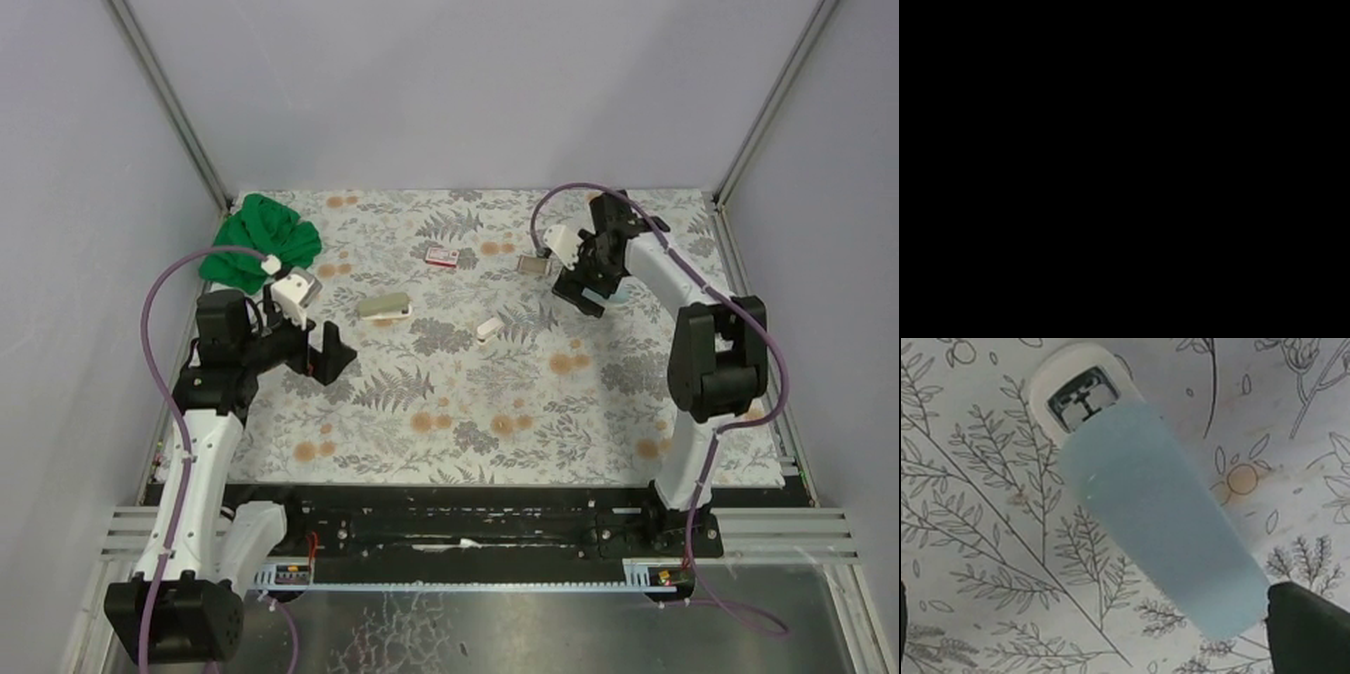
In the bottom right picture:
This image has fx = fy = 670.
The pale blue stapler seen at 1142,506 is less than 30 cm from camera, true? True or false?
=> true
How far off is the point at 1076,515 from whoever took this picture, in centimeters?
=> Its depth is about 22.8 cm.
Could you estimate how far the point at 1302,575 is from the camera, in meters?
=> 0.272 m from the camera.
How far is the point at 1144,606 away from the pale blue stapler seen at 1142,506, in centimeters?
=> About 8.9 cm, straight-line.
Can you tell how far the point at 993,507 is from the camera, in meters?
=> It's 0.218 m away.
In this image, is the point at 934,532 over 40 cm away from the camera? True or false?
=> false
